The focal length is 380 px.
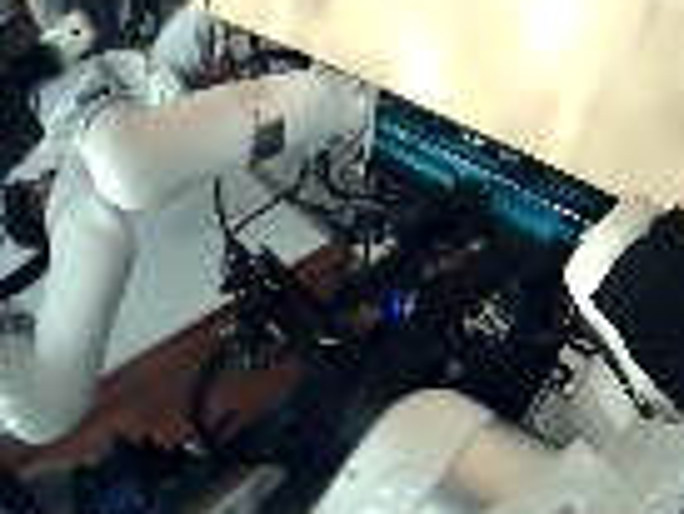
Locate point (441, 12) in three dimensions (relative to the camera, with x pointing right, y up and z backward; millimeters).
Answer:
(78, 214, -278)

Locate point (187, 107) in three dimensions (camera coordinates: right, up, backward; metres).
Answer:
(-0.170, 0.146, -0.380)

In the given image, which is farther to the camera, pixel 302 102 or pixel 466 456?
pixel 302 102

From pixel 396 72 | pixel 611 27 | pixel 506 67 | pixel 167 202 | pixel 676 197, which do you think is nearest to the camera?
pixel 611 27

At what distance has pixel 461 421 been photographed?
16.7 cm

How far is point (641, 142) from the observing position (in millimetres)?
204

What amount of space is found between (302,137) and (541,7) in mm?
311

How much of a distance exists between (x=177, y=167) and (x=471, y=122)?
0.29 metres

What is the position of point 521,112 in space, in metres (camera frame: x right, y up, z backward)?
(0.145, 0.117, -0.269)

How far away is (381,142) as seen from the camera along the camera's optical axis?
0.51 meters

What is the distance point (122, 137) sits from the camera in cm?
34.6

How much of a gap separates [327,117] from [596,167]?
324mm

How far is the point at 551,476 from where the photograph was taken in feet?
0.46

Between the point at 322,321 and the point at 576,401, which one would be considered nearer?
the point at 576,401

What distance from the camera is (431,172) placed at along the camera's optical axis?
461 millimetres

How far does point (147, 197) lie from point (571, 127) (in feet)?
1.32

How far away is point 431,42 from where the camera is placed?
302 millimetres

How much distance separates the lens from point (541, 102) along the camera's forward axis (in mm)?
251

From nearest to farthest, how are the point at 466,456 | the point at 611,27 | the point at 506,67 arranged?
the point at 466,456 < the point at 611,27 < the point at 506,67

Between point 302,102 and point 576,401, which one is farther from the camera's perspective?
point 302,102

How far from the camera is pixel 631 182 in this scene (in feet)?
0.74

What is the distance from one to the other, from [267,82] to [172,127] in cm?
12.5

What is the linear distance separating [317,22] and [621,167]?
382mm
